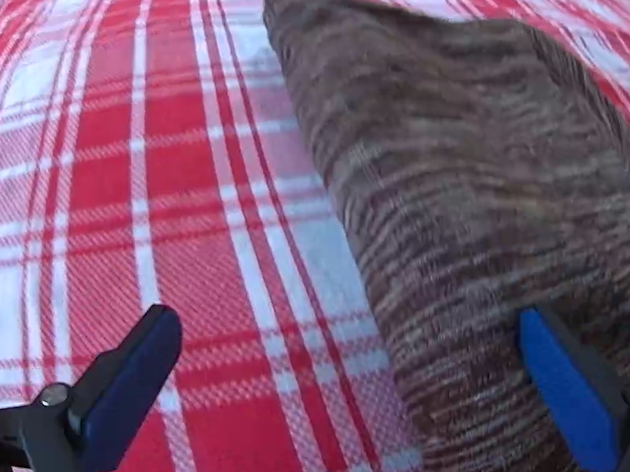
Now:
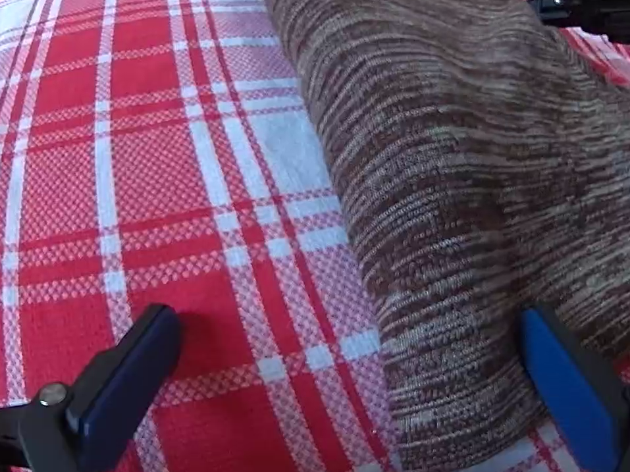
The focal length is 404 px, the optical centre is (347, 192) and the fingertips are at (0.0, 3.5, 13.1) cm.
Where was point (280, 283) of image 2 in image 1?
[326, 408]
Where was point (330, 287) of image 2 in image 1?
[373, 411]
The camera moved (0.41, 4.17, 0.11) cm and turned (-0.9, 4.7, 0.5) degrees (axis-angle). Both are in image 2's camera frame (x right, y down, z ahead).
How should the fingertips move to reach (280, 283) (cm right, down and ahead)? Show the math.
In image 1: (326, 408)
Lens distortion: too large to triangulate
Estimated depth: about 11.8 cm
Right of the camera = (x - centre x) * depth / focal length = (280 - 347) * 11.8 / 404 = -2.0 cm
Down from the camera = (y - centre y) * depth / focal length = (283 - 192) * 11.8 / 404 = 2.7 cm
Offset = (right, down, depth) - fingertips = (-2.0, 2.7, 11.8) - (0.0, 3.5, 13.1) = (-2.0, -0.8, -1.3) cm
Would closing now pinch that exact spot? maybe
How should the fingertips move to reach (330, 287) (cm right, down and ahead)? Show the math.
In image 1: (373, 411)
Lens distortion: too large to triangulate
Estimated depth: about 12.0 cm
Right of the camera = (x - centre x) * depth / focal length = (330 - 347) * 12.0 / 404 = -0.5 cm
Down from the camera = (y - centre y) * depth / focal length = (287 - 192) * 12.0 / 404 = 2.8 cm
Offset = (right, down, depth) - fingertips = (-0.5, 2.8, 12.0) - (0.0, 3.5, 13.1) = (-0.5, -0.7, -1.1) cm
Would closing now pinch that exact spot? yes
